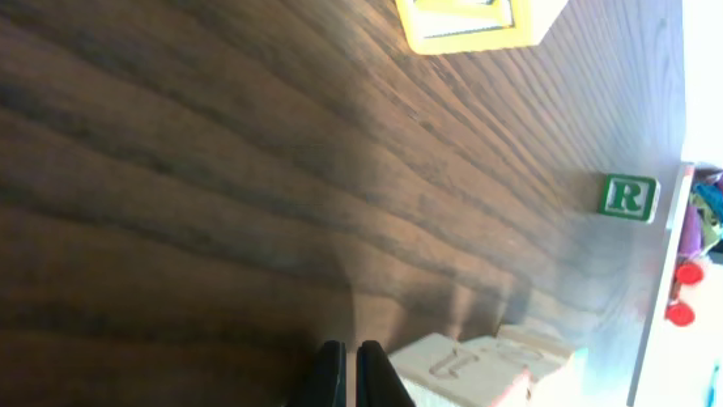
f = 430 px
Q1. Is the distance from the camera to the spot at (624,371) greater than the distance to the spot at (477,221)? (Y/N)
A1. Y

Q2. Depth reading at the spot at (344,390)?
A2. 8.4 cm

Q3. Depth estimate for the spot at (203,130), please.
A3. 6.5 cm

